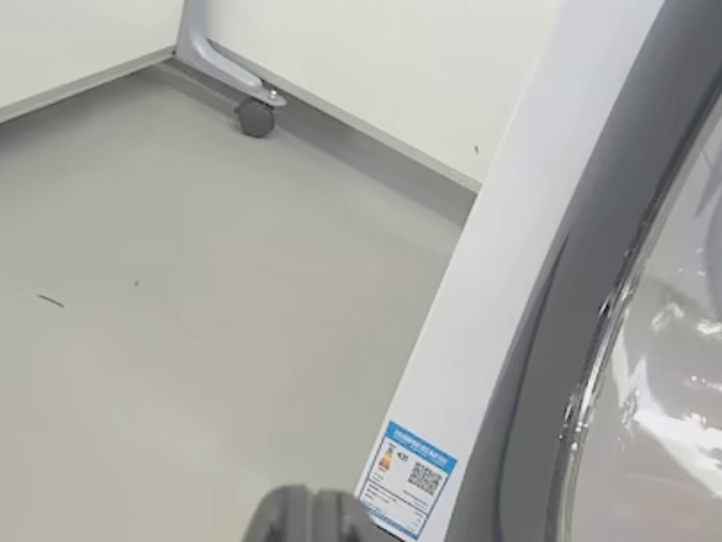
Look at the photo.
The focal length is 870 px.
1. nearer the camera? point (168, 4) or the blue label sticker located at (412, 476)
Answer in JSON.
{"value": "blue label sticker located at (412, 476)"}
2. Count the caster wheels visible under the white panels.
One
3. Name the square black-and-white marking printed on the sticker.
A QR code
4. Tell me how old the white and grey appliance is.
I can't tell its age from the photo.
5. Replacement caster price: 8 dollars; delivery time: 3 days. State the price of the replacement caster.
8 dollars
